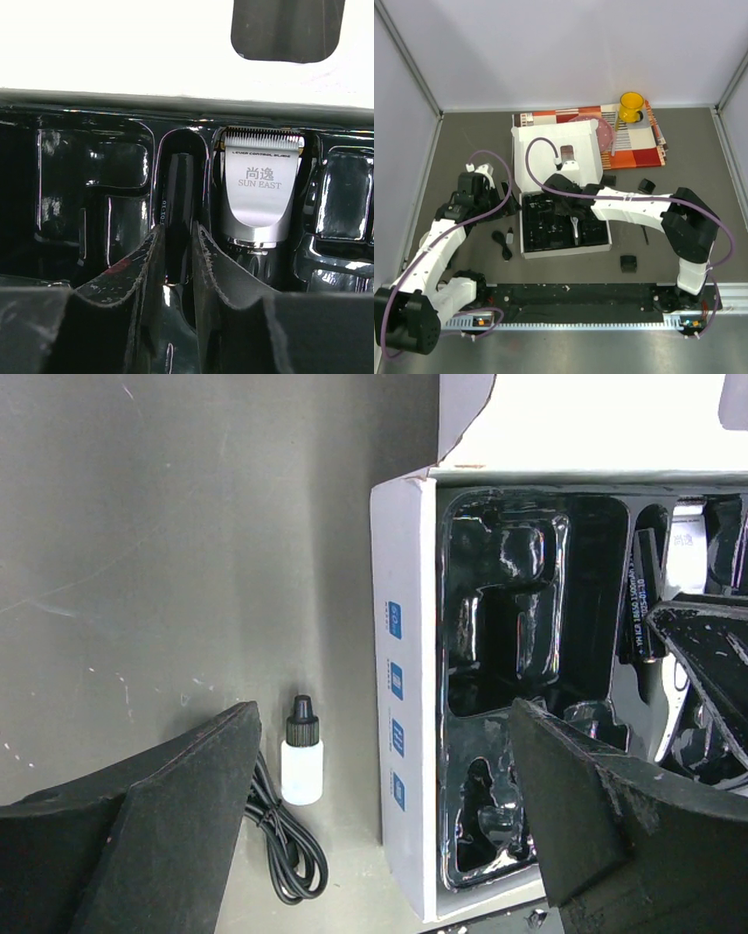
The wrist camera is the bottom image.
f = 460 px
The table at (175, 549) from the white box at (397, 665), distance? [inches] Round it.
4 inches.
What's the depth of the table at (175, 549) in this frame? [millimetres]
194 millimetres.
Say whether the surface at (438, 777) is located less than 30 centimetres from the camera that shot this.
Yes.
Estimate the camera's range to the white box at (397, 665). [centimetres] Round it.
21 centimetres.
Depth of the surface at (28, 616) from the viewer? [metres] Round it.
0.18 metres.
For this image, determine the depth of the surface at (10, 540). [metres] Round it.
0.17 metres.
